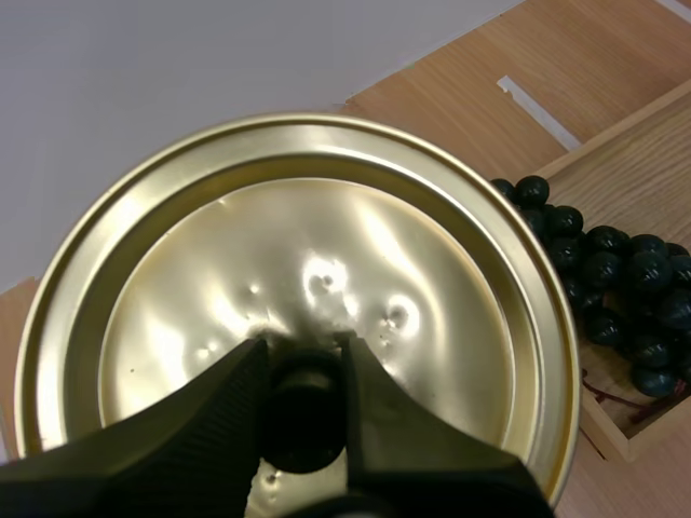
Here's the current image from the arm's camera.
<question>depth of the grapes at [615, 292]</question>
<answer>22.7 centimeters.</answer>
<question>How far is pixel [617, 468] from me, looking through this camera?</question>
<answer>23.3 centimeters.</answer>
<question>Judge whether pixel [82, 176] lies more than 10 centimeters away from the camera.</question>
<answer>Yes.</answer>
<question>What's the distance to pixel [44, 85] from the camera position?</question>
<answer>35.0 centimeters.</answer>
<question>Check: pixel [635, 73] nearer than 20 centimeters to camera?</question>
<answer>No.</answer>
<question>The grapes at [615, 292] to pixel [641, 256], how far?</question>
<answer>2.5 centimeters.</answer>
